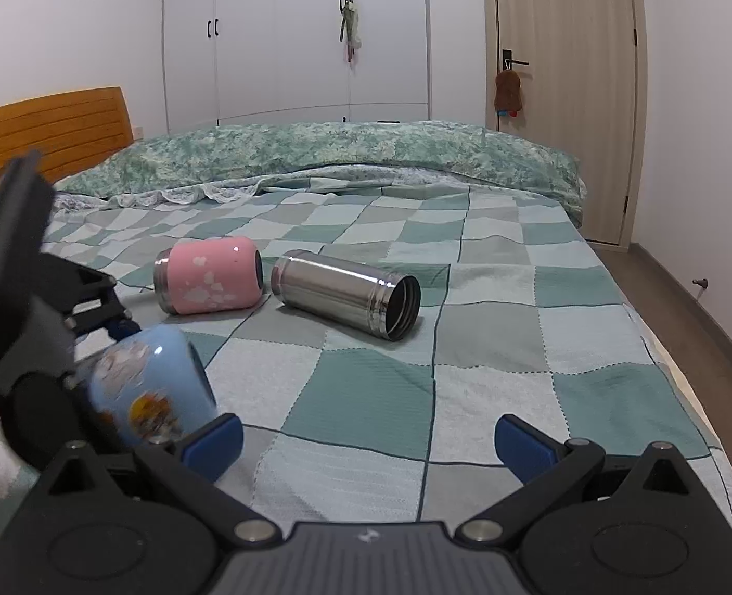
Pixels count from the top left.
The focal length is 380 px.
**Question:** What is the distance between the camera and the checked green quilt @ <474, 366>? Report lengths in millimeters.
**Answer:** It's about 303mm away.

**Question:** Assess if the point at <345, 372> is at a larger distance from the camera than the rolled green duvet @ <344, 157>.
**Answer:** No

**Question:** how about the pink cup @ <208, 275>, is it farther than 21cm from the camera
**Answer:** Yes

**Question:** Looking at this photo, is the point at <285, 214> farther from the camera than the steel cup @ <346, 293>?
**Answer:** Yes

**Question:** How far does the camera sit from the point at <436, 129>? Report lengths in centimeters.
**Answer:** Roughly 98.7cm from the viewpoint.

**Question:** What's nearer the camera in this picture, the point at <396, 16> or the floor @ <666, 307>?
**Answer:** Closer: the floor @ <666, 307>

